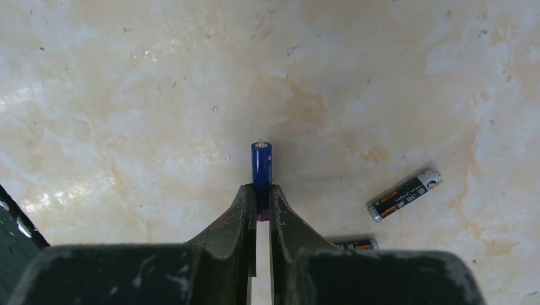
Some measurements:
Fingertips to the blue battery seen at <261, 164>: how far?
20mm.
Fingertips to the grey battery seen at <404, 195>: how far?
78mm.
